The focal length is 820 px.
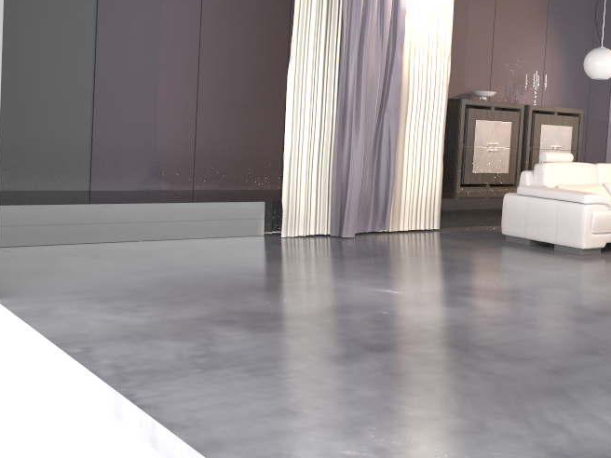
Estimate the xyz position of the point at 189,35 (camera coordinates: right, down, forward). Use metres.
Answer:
(-1.08, -1.81, 7.66)

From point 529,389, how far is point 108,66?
520cm

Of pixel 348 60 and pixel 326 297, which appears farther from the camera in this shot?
pixel 348 60

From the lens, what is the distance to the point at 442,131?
8.10 metres

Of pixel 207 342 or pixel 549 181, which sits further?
pixel 549 181

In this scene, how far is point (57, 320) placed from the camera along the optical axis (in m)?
4.02

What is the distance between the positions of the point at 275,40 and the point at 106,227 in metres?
2.85

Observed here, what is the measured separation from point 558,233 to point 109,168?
13.1 feet

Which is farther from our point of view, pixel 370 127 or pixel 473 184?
pixel 473 184

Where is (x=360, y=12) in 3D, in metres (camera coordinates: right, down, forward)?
(0.48, -1.90, 7.11)

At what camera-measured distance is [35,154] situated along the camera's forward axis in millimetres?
7057

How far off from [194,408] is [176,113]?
202 inches

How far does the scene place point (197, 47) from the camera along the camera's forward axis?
7.73m

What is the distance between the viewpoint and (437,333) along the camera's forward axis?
4100mm

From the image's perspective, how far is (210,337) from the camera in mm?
3847

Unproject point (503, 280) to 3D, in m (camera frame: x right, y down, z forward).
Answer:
(1.36, 0.35, 5.64)

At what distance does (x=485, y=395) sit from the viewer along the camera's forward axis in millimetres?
3192

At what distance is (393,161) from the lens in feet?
24.7

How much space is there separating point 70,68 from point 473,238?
3946 millimetres

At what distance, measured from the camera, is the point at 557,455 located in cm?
263

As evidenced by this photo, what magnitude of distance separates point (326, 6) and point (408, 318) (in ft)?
11.9

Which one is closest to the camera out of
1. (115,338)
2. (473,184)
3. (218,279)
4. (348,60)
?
(115,338)

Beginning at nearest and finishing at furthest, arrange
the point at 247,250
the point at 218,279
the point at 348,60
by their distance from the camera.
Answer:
the point at 218,279 → the point at 247,250 → the point at 348,60
